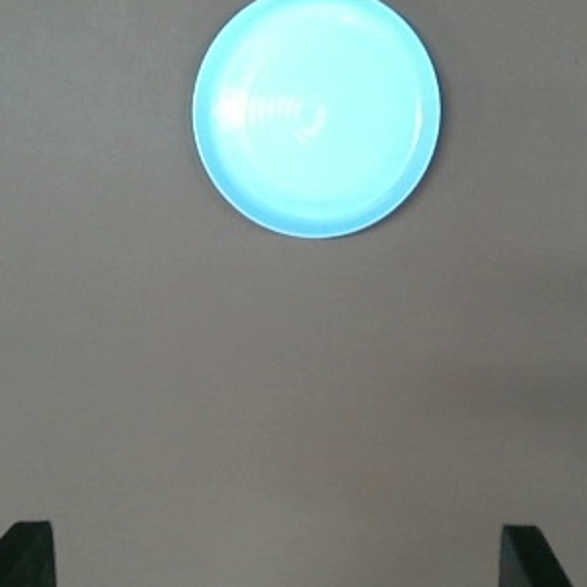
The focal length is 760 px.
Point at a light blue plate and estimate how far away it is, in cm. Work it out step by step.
Position in the image: (314, 98)
Edges: (194, 111), (439, 111)
Span in pixels = 439 - 194 = 245 px
Actual span: about 18.6 cm
Depth = focal length * actual span / span in pixels = 760 * 18.6 / 245 = 57.7 cm
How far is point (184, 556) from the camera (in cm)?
64.6
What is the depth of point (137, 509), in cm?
64.4
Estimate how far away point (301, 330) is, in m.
0.608
